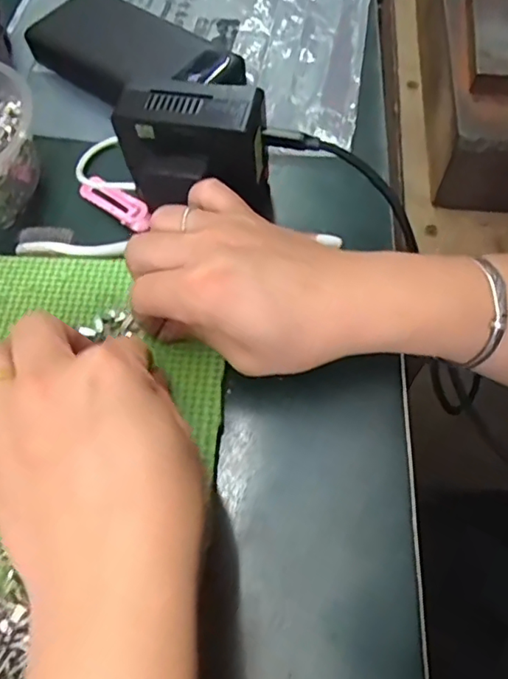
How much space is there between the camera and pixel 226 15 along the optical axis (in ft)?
1.418

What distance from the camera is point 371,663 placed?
0.783ft

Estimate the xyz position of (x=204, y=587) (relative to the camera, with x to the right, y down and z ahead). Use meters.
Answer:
(-0.021, 0.106, 0.247)

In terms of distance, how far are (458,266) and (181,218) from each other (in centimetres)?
13.4

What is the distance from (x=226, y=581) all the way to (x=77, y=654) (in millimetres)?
98

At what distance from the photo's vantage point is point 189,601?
18.1 cm

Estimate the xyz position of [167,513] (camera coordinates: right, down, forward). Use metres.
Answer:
(-0.029, 0.057, 0.190)

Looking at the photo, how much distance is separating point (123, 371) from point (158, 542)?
5.9 centimetres

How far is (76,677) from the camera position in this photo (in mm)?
158

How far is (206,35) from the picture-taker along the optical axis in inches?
16.87

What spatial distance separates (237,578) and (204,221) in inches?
6.38

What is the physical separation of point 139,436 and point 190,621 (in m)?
0.060

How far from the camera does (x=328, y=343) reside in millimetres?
252

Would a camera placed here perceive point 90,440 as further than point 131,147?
No

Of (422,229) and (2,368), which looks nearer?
(2,368)

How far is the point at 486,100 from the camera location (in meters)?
0.307

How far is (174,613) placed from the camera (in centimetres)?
17.6

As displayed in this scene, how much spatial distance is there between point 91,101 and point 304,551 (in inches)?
12.97

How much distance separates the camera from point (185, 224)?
26.9 cm

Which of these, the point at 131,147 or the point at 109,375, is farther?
the point at 131,147

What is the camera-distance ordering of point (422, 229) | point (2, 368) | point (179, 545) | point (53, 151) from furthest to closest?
point (53, 151), point (422, 229), point (2, 368), point (179, 545)

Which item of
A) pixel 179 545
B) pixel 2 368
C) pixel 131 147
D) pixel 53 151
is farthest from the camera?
pixel 53 151

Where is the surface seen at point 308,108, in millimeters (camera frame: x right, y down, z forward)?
(37, -157, 379)
